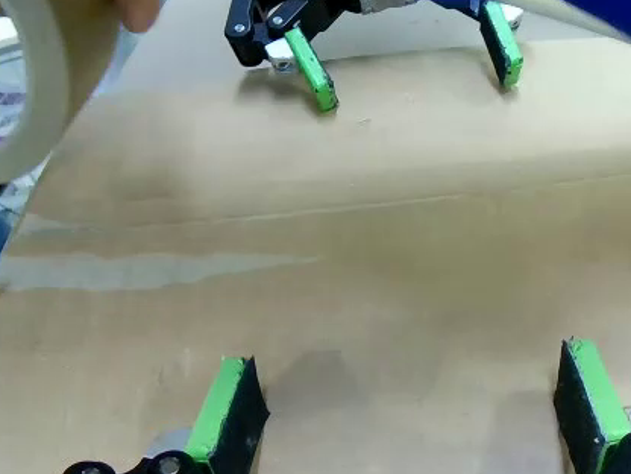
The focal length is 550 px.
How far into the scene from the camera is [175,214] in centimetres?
22.4

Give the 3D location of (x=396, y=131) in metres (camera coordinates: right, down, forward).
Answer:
(0.036, -0.046, 0.238)

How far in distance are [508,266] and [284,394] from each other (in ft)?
0.28

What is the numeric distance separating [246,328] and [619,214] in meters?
0.14

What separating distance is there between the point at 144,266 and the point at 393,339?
3.93 inches

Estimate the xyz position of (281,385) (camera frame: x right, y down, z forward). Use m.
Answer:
(-0.011, 0.045, 0.163)

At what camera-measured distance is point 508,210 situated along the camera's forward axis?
195 millimetres

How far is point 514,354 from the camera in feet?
0.51

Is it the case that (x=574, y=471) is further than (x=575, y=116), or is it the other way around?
(x=575, y=116)

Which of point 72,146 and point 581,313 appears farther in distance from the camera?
point 72,146

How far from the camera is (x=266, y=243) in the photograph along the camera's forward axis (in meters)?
0.20

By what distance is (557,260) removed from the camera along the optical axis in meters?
0.18

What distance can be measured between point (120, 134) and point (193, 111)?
0.134ft

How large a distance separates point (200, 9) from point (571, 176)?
0.55m

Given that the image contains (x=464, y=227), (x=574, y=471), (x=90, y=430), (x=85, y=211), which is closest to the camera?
(x=574, y=471)

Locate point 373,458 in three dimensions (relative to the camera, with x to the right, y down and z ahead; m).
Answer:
(0.015, 0.061, 0.142)

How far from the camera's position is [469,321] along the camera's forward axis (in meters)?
0.17

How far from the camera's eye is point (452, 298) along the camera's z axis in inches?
6.85

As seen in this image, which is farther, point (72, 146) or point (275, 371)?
point (72, 146)

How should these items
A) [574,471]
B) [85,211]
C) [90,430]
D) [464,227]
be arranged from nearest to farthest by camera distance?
1. [574,471]
2. [90,430]
3. [464,227]
4. [85,211]

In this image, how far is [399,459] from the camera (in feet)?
0.46

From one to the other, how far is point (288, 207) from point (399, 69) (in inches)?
4.26

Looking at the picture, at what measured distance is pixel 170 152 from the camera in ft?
0.84
